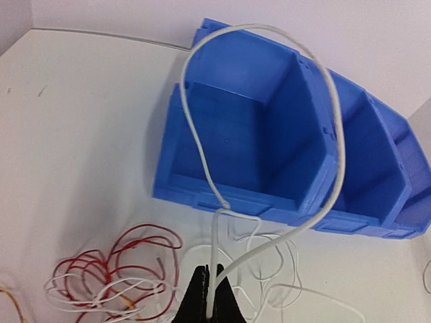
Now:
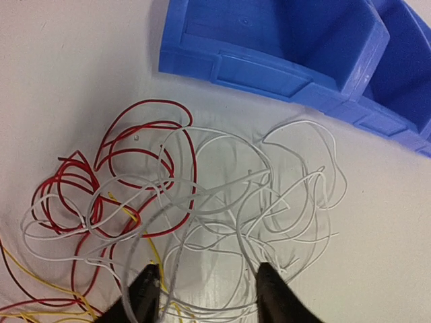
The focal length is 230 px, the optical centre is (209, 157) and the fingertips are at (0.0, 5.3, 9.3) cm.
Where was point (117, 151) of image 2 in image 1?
[123, 257]
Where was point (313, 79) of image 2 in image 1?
[274, 204]
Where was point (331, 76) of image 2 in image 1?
[291, 198]
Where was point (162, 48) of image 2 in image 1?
[155, 184]
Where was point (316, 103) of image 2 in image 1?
[279, 219]
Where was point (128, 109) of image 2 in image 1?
[131, 230]
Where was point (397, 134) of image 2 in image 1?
[359, 230]
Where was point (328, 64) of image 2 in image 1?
[291, 185]
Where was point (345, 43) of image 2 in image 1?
[303, 169]
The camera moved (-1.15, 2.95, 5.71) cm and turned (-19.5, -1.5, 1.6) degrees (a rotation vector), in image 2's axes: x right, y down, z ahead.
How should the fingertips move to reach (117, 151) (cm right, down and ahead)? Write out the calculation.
Same point in image 1: (123, 257)
Lens distortion: too large to triangulate
Depth ≈ 15.9 cm
Right of the camera ≈ -6.7 cm
Down from the camera ≈ -0.4 cm
From the fingertips = (right, down, depth) - fingertips = (-6.7, -0.4, 15.9) - (0.0, 5.3, 9.3) = (-6.7, -5.7, 6.6) cm
Between the fingers? no
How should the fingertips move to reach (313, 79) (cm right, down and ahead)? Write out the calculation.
Same point in image 1: (274, 204)
Lens distortion: too large to triangulate
Depth ≈ 15.5 cm
Right of the camera ≈ 7.9 cm
Down from the camera ≈ -5.9 cm
From the fingertips = (right, down, depth) - fingertips = (7.9, -5.9, 15.5) - (0.0, 5.3, 9.3) = (7.9, -11.2, 6.2) cm
Between the fingers? no
